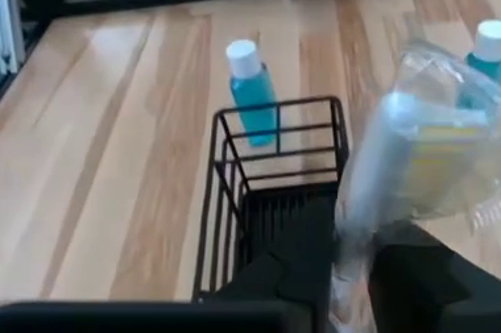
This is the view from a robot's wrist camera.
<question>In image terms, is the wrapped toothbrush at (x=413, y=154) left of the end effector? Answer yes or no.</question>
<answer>No</answer>
